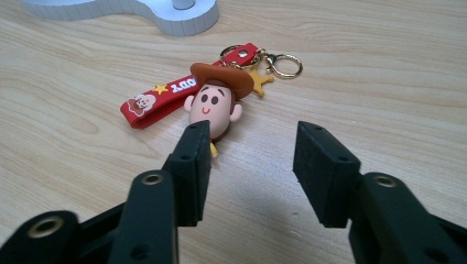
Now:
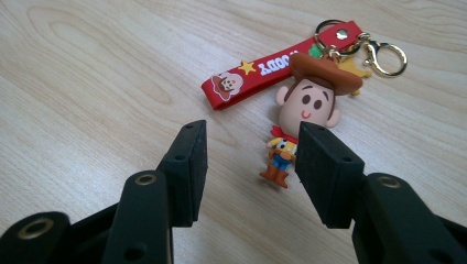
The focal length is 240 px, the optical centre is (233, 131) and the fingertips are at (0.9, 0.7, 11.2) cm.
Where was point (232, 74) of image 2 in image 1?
[147, 95]
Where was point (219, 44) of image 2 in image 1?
[142, 80]
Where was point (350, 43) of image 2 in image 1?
[250, 58]
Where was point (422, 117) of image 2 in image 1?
[324, 103]
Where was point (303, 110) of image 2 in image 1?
[203, 107]
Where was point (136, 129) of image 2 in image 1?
[62, 159]
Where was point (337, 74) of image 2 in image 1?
[228, 72]
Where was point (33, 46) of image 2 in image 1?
out of view
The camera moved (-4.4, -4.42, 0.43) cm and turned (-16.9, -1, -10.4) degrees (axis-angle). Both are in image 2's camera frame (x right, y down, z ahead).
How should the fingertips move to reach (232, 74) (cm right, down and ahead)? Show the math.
In image 1: (147, 95)
Lens distortion: small
Corrected for the turn = (147, 95) rotated by (16.9, 1, 10.4) degrees = (158, 1)
Shift in x = 158 - 232 = -74 px
Pixels from centre = 158 - 233 = -75 px
Depth = (focal length * move right - pixels from centre * move ahead) / shift = (240 * (-4.4) - (-75) * 0.43) / (-74) = (-1056 - (-32.25)) / (-74) = -1023.75 / (-74) = 13.8 cm
Right of the camera = (x - centre x) * depth / focal length = (232 - 233) * 13.8 / 240 = -0.1 cm
Down from the camera = (y - centre y) * depth / focal length = (74 - 131) * 13.8 / 240 = -3.3 cm
Offset = (right, down, depth) - fingertips = (-0.1, -3.3, 13.8) - (0.9, 0.7, 11.2) = (-1.0, -4.0, 2.6) cm
Between the fingers? no
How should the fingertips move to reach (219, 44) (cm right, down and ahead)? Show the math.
In image 1: (142, 80)
Lens distortion: small
Corrected for the turn = (142, 80) rotated by (16.9, 1, 10.4) degrees = (154, -19)
Shift in x = 154 - 219 = -65 px
Pixels from centre = 154 - 233 = -79 px
Depth = (focal length * move right - pixels from centre * move ahead) / shift = (240 * (-4.4) - (-79) * 0.43) / (-65) = (-1056 - (-33.97)) / (-65) = -1022.03 / (-65) = 15.7 cm
Right of the camera = (x - centre x) * depth / focal length = (219 - 233) * 15.7 / 240 = -0.9 cm
Down from the camera = (y - centre y) * depth / focal length = (44 - 131) * 15.7 / 240 = -5.7 cm
Offset = (right, down, depth) - fingertips = (-0.9, -5.7, 15.7) - (0.9, 0.7, 11.2) = (-1.8, -6.4, 4.5) cm
Between the fingers? no
